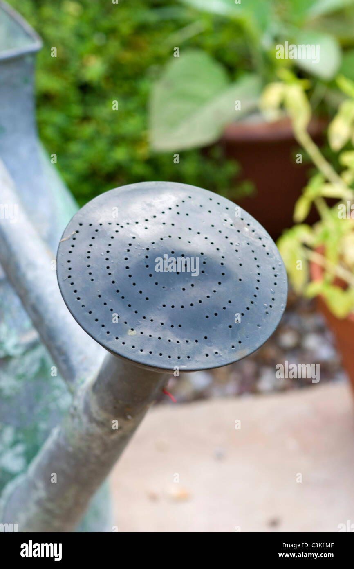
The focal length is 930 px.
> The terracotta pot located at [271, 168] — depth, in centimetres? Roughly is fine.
Roughly 154 centimetres
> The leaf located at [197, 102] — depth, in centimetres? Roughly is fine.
Roughly 145 centimetres
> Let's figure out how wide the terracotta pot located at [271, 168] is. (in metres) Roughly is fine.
Roughly 0.19 metres
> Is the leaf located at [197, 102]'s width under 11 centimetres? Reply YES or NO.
NO
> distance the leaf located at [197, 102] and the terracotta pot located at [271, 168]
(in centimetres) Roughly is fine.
Roughly 17 centimetres
